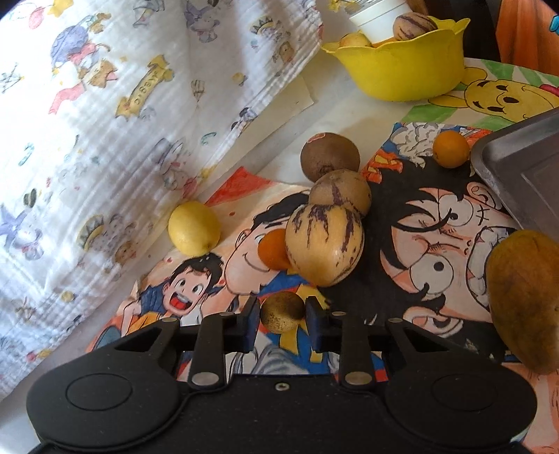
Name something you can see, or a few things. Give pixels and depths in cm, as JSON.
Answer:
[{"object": "lemon-yellow fruit", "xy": [194, 227], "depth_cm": 24.6}, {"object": "bright yellow bowl", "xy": [401, 71], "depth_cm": 23.2}]

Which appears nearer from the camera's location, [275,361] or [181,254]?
[275,361]

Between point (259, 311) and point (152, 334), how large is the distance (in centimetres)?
6.3

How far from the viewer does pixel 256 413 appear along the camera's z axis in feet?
0.153

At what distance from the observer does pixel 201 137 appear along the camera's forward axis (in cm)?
25.9

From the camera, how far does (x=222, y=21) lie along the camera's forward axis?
0.223 metres

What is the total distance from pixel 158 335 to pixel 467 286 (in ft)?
0.532

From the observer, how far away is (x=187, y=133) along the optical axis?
0.236m

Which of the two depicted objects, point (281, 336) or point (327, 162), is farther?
point (327, 162)

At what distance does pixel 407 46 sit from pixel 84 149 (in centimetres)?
33.2

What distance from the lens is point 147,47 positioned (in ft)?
0.549

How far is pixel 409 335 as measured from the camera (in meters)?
0.077

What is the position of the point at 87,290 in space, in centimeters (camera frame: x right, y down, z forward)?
(-20.2, 5.0, 21.1)

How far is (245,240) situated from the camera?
259 mm

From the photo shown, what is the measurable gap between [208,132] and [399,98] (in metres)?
0.243

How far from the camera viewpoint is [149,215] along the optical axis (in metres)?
0.242

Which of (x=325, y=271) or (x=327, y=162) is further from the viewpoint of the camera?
(x=327, y=162)

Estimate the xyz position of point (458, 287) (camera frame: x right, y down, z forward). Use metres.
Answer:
(0.107, 0.028, 0.131)
